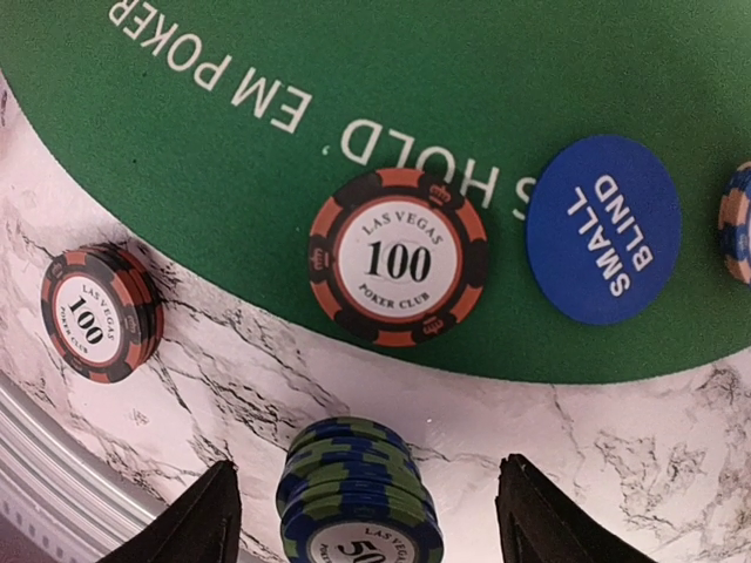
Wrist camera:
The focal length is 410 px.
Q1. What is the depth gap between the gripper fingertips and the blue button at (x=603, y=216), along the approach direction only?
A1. about 2.4 centimetres

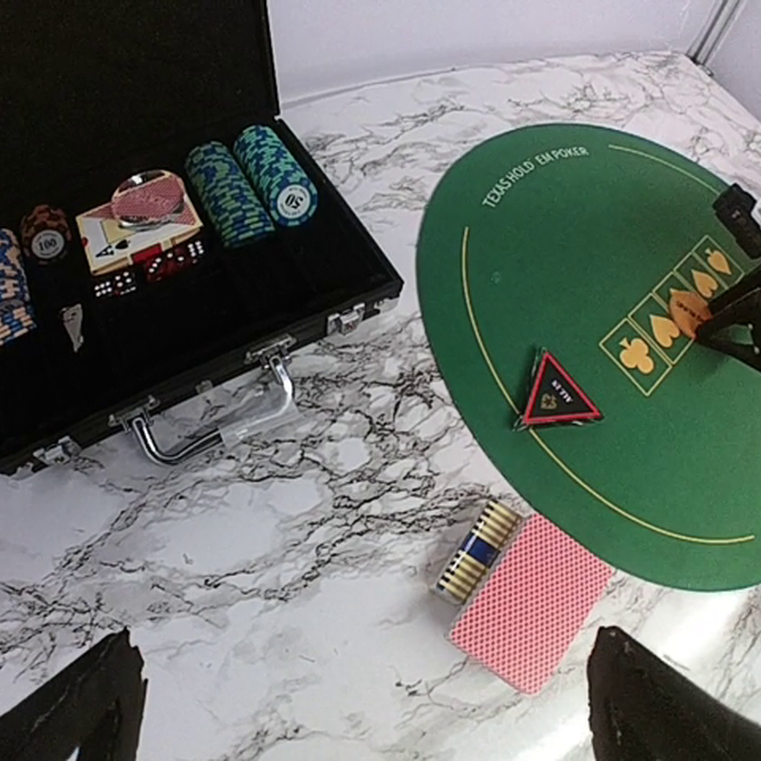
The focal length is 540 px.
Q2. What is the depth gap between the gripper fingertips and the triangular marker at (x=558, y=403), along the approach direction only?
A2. about 25.2 centimetres

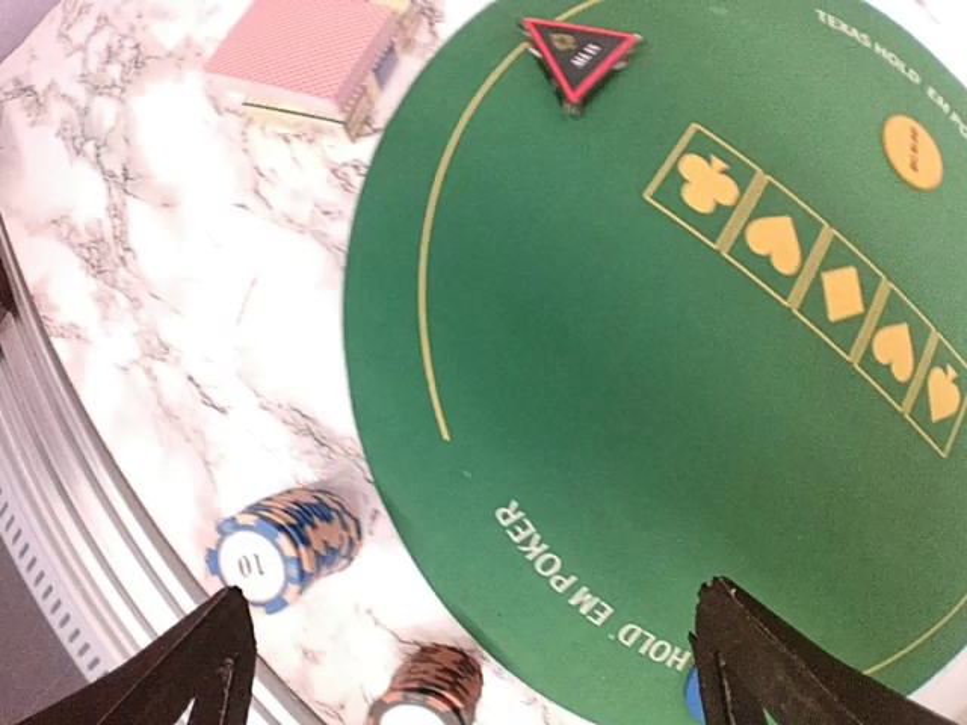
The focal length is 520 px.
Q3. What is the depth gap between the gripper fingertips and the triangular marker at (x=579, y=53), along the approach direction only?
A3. about 21.3 centimetres

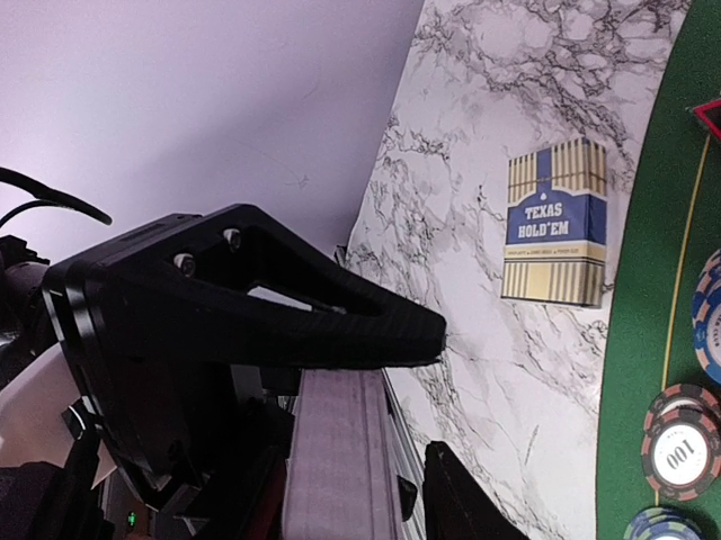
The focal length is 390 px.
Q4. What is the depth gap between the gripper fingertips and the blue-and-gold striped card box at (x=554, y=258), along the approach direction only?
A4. about 11.0 centimetres

